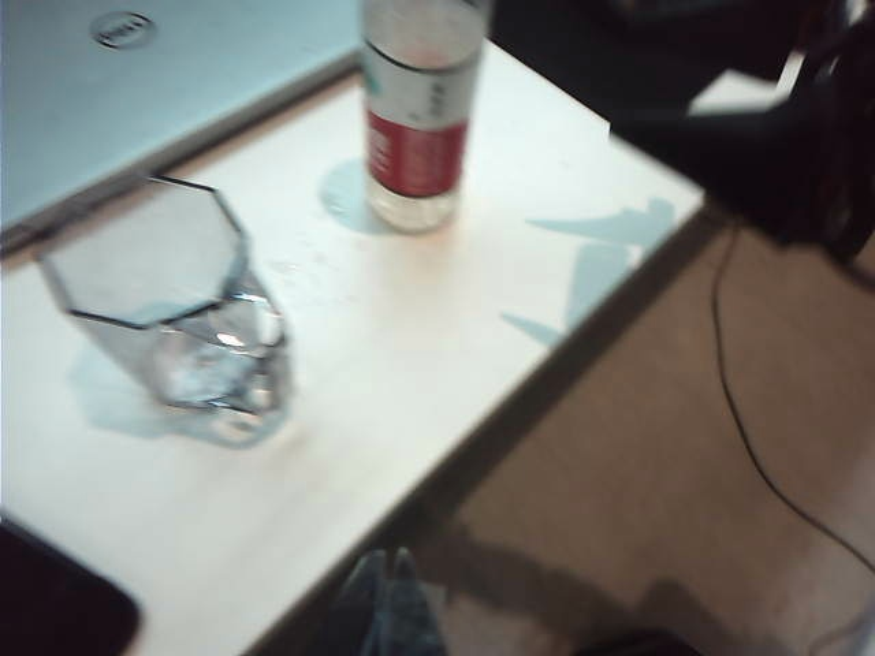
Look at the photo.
the silver laptop horizontal side vs hand	Left.
the black phone @ (x=59, y=608) horizontal side vs hand	Left.
fingertips to the bottle along approach axis	11 inches.
remaining stroke from the gripper tips to the black phone @ (x=59, y=608)	4 inches.
wrist image vertical delta from the gripper's centerline to the bottle	Up: 2 inches.
